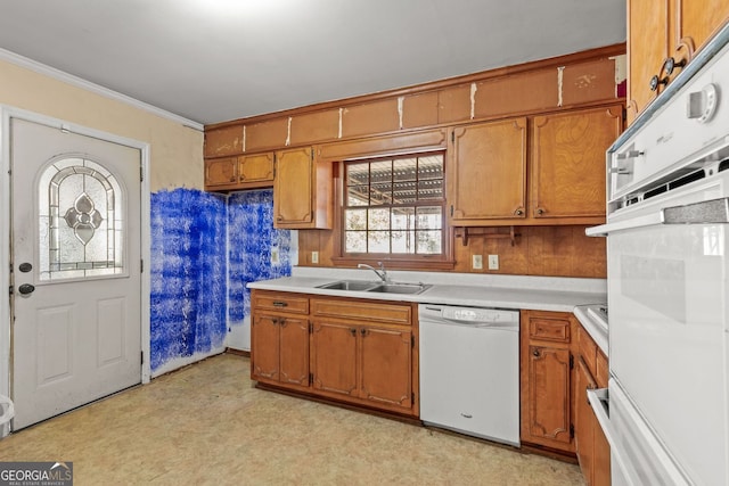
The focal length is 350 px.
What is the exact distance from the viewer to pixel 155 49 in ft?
7.54

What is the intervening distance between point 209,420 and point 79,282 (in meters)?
1.49

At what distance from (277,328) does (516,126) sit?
8.08ft

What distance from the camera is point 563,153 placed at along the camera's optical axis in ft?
7.81

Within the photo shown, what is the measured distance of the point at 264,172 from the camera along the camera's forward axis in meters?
3.49

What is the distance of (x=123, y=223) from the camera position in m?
3.07

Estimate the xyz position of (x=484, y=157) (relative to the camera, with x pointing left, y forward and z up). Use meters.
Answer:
(-0.89, 2.60, 0.63)

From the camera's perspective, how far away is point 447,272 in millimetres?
2959

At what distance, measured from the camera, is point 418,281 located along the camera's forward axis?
3.06m

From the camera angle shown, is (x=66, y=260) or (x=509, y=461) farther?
(x=66, y=260)

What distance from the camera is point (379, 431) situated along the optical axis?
7.98 feet

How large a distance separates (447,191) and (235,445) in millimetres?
2328

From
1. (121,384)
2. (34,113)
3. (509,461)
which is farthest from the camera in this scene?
(121,384)

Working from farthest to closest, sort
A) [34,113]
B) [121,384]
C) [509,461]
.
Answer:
[121,384]
[34,113]
[509,461]

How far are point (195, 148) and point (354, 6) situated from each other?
2.59 m

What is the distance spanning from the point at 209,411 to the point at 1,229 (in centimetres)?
188

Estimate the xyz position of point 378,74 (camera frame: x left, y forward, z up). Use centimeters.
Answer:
(-11, 265, 127)

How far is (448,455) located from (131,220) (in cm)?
315

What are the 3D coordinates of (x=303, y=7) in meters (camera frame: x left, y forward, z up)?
(0.33, 1.88, 1.26)

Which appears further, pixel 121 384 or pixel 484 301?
pixel 121 384

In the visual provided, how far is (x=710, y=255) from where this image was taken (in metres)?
0.54

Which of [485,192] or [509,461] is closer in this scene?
[509,461]

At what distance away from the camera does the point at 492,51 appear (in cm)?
233
